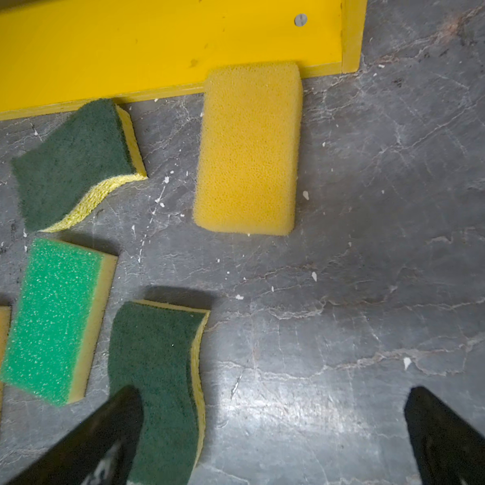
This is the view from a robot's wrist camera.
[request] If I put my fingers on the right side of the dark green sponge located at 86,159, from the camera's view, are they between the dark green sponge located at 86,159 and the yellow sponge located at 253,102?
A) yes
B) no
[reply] A
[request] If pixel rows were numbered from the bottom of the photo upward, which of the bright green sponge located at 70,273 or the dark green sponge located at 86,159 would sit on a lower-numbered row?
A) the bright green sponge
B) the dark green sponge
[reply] A
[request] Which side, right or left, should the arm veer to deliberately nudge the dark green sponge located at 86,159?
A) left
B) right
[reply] A
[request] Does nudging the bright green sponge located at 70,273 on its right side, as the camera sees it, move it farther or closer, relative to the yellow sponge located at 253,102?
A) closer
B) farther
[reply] B
